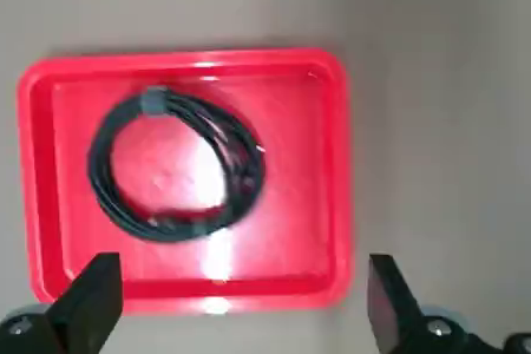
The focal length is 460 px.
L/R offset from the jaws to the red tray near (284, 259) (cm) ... right 1.6
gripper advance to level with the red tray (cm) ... 31.6
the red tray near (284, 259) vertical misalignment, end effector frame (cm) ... down 14.4
